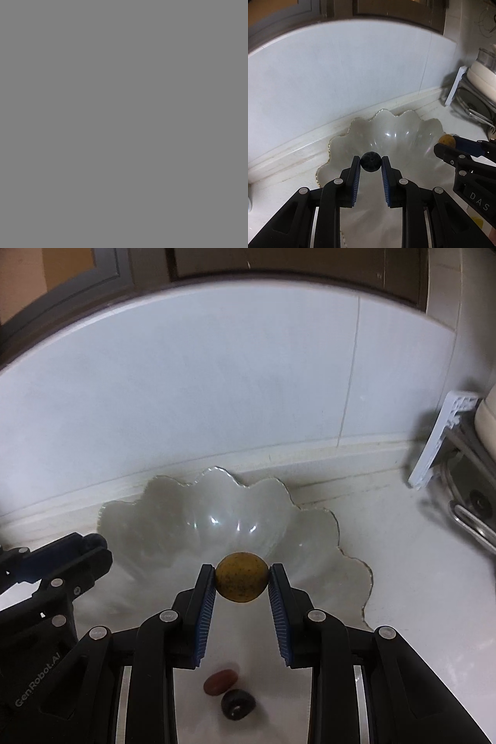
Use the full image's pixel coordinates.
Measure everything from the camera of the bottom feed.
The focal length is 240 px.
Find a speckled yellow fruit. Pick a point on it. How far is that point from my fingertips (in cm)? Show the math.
Where the fingertips would meet: at (243, 572), depth ≈ 12.9 cm
Speckled yellow fruit: at (242, 576), depth ≈ 10.9 cm
Ahead = object depth - fingertip depth = 10.9 - 12.9 = -2.0 cm
Right of the fingertips ≈ -0.1 cm
Down from the fingertips ≈ -0.3 cm
Total distance = sqrt(ahead^2 + right^2 + down^2) = sqrt((-2.0)^2 + (-0.1)^2 + (-0.3)^2) = 2.0 cm
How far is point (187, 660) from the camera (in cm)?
6.5
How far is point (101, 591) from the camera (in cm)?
20.9
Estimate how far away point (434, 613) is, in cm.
18.8
